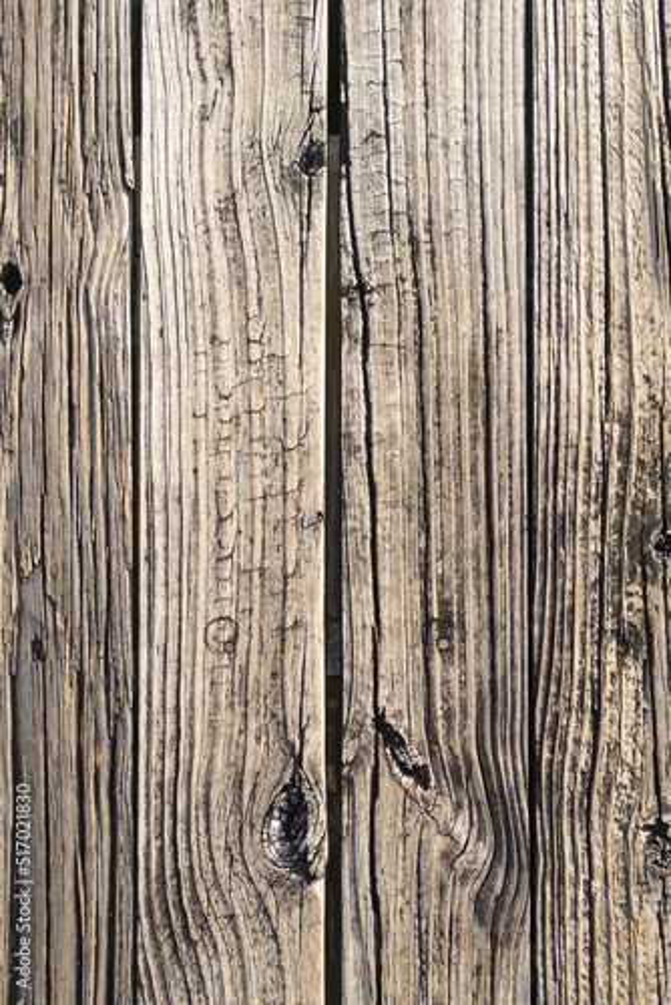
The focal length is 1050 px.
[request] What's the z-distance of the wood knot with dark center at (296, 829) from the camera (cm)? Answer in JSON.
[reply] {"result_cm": 80.6}
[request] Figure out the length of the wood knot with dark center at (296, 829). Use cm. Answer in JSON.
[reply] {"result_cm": 8.8}
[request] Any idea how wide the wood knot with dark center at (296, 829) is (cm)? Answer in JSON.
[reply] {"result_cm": 4.6}
